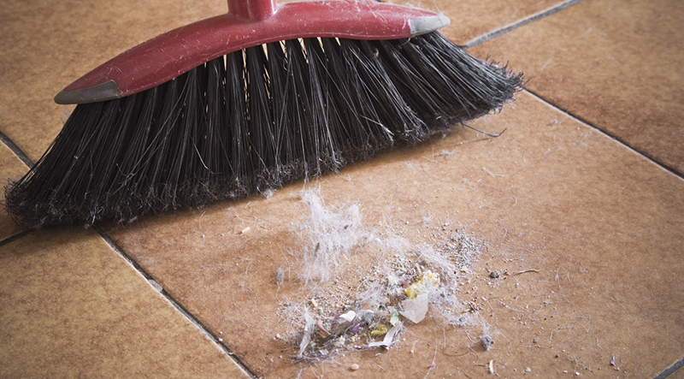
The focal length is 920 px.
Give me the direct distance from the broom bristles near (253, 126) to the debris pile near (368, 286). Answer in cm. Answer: 13.3 centimeters
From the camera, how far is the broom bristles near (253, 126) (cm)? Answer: 60.7 centimeters
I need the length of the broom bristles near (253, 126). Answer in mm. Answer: 342 millimeters
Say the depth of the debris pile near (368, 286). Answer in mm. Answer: 561 millimeters
